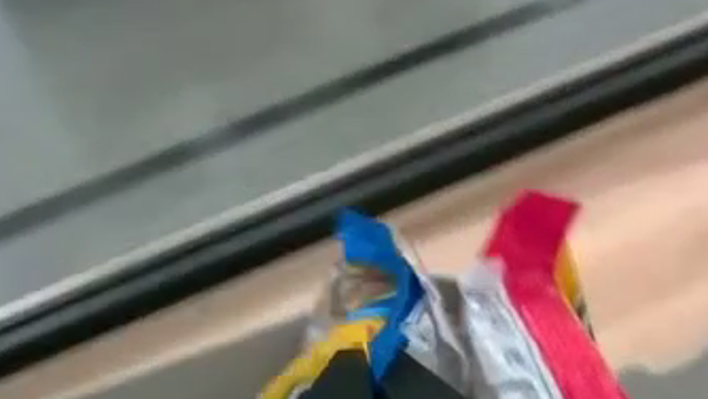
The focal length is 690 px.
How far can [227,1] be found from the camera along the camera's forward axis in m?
2.126

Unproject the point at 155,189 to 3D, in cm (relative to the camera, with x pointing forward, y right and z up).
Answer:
(160.6, -47.3, 2.2)

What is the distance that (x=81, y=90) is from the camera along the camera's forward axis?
1921mm

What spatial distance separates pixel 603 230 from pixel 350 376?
241 millimetres

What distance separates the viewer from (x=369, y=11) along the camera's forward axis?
198.0cm

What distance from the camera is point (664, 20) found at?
5.903 ft

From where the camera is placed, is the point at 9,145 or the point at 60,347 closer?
the point at 60,347

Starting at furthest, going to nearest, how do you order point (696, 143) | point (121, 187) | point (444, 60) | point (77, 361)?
point (444, 60), point (121, 187), point (696, 143), point (77, 361)

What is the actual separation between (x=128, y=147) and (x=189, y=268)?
4.976 ft

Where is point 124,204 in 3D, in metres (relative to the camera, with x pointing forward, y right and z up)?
(1.587, -0.545, -0.013)

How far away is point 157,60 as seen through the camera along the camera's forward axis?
1.960 metres

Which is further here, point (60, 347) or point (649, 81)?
point (649, 81)

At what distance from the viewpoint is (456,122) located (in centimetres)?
34.3

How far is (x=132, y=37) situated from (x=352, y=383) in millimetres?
2149

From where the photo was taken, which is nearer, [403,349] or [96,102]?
[403,349]

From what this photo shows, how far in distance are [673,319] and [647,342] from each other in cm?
1.5

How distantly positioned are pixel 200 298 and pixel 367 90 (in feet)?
4.849

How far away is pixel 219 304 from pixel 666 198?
0.204m

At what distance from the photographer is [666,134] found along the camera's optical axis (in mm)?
340

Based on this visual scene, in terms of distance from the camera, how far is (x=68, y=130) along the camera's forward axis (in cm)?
180.9

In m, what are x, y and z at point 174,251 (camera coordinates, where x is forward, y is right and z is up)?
(0.310, -0.083, -0.024)

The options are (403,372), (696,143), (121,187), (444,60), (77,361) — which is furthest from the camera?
(444,60)

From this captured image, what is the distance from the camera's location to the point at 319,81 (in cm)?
180.1
